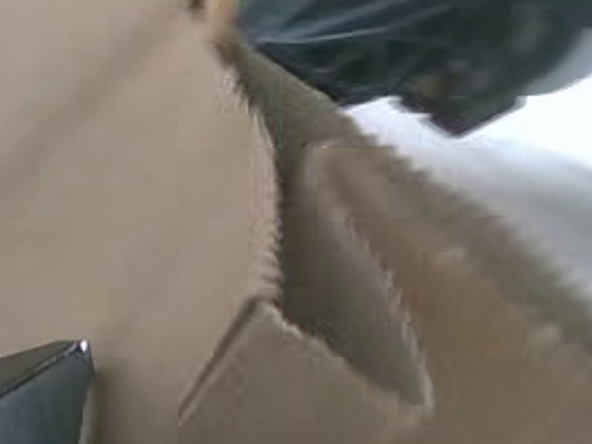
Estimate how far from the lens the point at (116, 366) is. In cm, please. 9.0 centimetres
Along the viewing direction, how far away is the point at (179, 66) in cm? 9.7 centimetres
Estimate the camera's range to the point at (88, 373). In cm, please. 8.9 centimetres
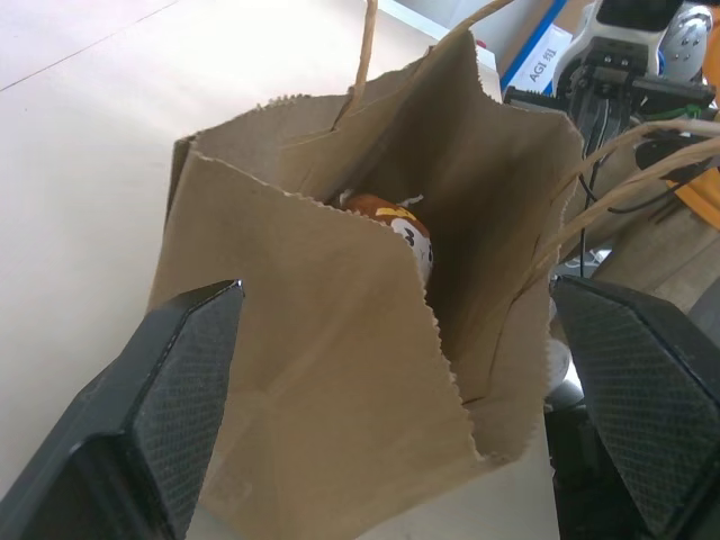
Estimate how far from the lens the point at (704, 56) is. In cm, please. 38.2 centimetres
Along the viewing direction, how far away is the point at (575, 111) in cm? 29.4 centimetres
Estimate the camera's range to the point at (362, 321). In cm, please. 10.6 centimetres
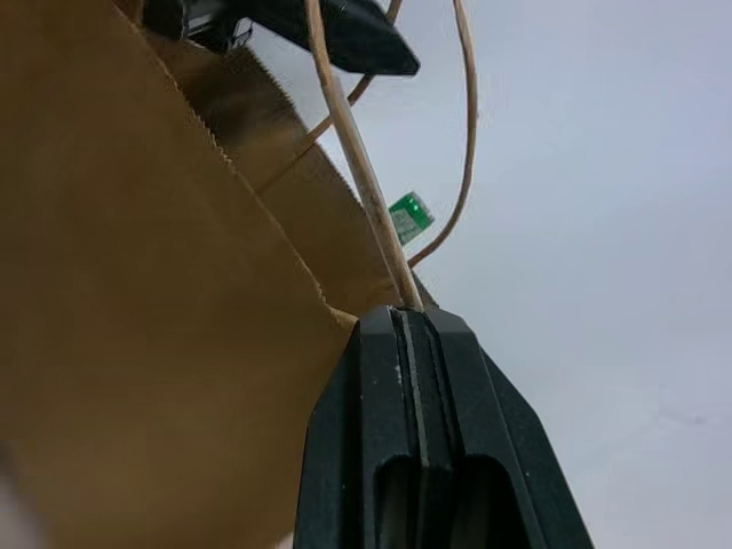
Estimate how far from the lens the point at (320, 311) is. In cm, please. 9.4 centimetres
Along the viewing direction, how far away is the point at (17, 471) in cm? 14.9 centimetres
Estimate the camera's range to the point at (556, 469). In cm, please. 6.1 centimetres
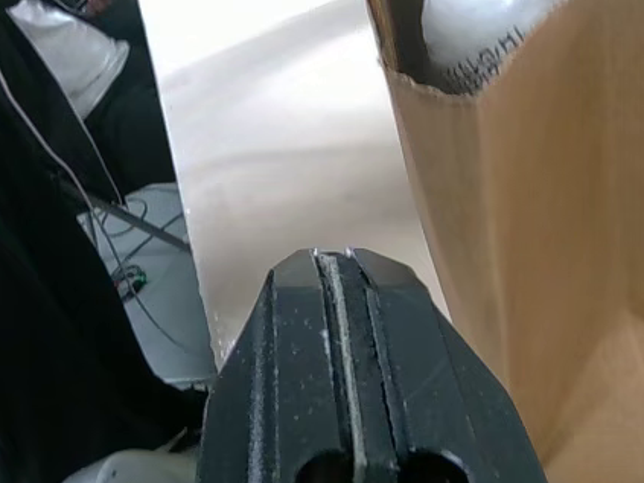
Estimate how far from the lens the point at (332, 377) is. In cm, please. 6.3 centimetres
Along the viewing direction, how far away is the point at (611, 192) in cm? 14.6 centimetres
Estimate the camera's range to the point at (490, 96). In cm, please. 11.1 centimetres
